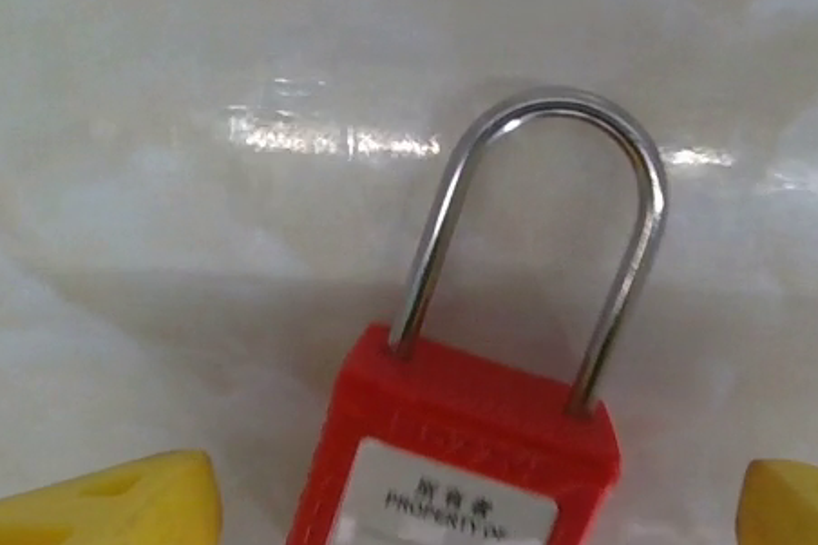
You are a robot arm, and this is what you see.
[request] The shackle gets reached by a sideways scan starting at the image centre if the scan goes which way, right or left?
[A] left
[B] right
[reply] B
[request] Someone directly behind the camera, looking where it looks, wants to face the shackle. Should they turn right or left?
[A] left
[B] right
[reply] B
